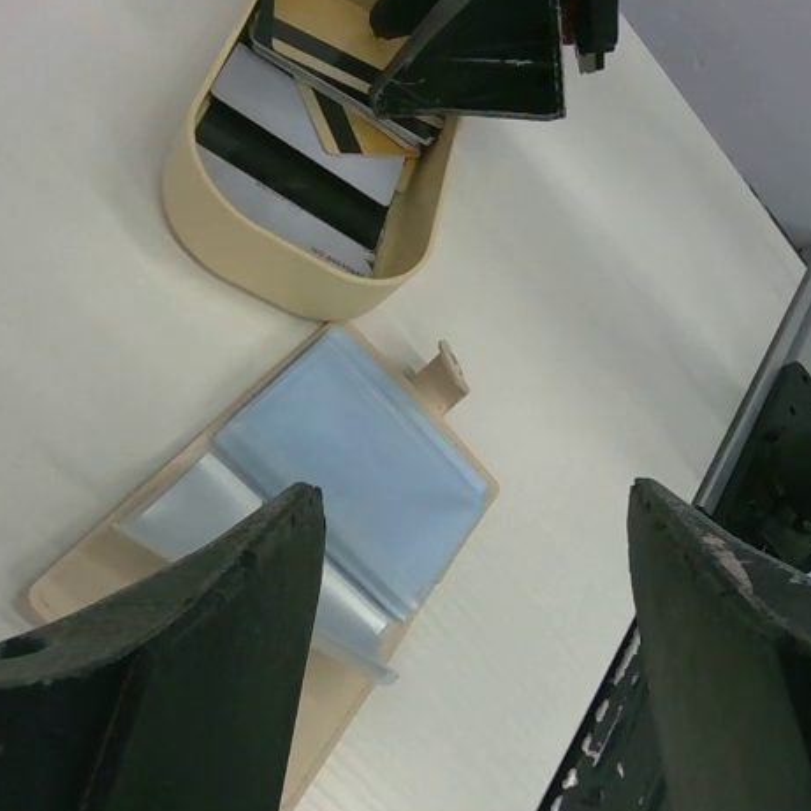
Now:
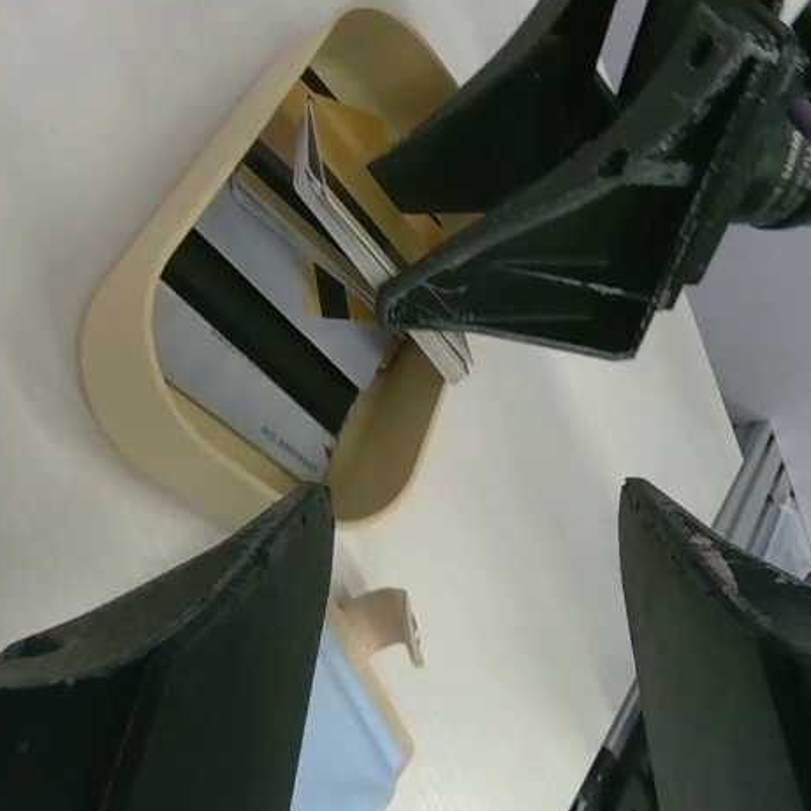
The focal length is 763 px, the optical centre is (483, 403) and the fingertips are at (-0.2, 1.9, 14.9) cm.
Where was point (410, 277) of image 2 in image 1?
[382, 77]
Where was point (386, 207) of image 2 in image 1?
[372, 42]
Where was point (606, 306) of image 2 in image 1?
[525, 77]
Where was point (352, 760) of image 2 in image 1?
[438, 477]
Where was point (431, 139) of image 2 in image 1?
out of view
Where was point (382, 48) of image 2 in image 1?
out of view
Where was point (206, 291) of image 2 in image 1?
[243, 153]
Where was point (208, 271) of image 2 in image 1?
[241, 139]
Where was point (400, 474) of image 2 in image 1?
[426, 233]
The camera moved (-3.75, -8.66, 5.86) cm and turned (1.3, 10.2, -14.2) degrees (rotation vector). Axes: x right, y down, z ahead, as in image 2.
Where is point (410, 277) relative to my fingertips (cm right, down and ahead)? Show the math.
Same point in image 1: (382, 77)
Lens distortion: small
Without the rotation = (382, 77) rotated by (-1.3, -10.2, 14.2) degrees = (327, 56)
Disparity in y = 56 − 277 = -221 px
Pixels from centre = 56 − 403 = -347 px
Depth = (focal length × move down − pixels from centre × move ahead) / disparity = (763 × (-8.66) − (-347) × 5.86) / (-221) = (-6607.58 − (-2033.42)) / (-221) = -4574.16 / (-221) = 20.7 cm
Right of the camera = (x − centre x) × depth / focal length = (410 − 483) × 20.7 / 763 = -2.0 cm
Down from the camera = (y − centre y) × depth / focal length = (277 − 403) × 20.7 / 763 = -3.4 cm
Offset = (right, down, depth) − fingertips = (-2.0, -3.4, 20.7) − (-0.2, 1.9, 14.9) = (-1.8, -5.3, 5.8) cm
Between the fingers? no
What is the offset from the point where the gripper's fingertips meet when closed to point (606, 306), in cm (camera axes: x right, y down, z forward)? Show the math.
Same point in image 1: (525, 77)
Lens distortion: small
Without the rotation = (525, 77) rotated by (-1.3, -10.2, 14.2) degrees = (466, 101)
Disparity in y = 101 − 306 = -205 px
Pixels from centre = 101 − 403 = -302 px
Depth = (focal length × move down − pixels from centre × move ahead) / disparity = (763 × (-8.66) − (-302) × 5.86) / (-205) = (-6607.58 − (-1769.72)) / (-205) = -4837.86 / (-205) = 23.6 cm
Right of the camera = (x − centre x) × depth / focal length = (606 − 483) × 23.6 / 763 = 3.8 cm
Down from the camera = (y − centre y) × depth / focal length = (306 − 403) × 23.6 / 763 = -3.0 cm
Offset = (right, down, depth) − fingertips = (3.8, -3.0, 23.6) − (-0.2, 1.9, 14.9) = (4.0, -4.9, 8.7) cm
Between the fingers? no
